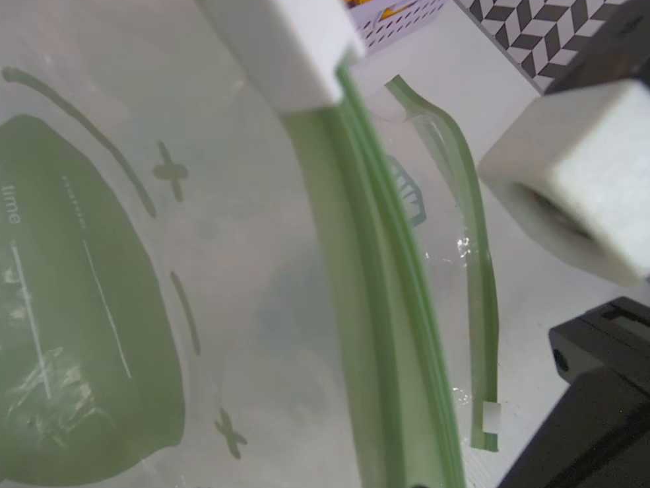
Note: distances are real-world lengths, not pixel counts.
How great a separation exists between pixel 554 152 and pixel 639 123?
1.2cm

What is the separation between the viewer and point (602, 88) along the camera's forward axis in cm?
8.3

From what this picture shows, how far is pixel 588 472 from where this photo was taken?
0.112 m

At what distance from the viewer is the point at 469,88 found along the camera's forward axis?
18.45 inches

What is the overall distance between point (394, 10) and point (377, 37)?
41 mm

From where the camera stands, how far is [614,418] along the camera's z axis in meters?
0.116

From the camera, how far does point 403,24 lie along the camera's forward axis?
42.7cm

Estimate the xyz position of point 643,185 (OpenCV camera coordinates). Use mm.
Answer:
(50, -9, 76)

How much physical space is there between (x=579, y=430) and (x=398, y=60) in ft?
1.295

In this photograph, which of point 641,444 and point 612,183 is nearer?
point 612,183

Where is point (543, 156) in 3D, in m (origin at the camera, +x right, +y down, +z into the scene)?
(0.039, -0.015, 0.084)

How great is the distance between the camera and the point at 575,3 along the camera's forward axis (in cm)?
52.8

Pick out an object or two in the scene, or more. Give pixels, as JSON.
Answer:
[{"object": "white slider", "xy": [284, 21]}, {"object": "green zip strip", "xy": [384, 261]}]

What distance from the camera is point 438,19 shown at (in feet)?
1.636

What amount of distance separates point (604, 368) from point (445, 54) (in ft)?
1.352

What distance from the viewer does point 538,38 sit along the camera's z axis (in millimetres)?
563
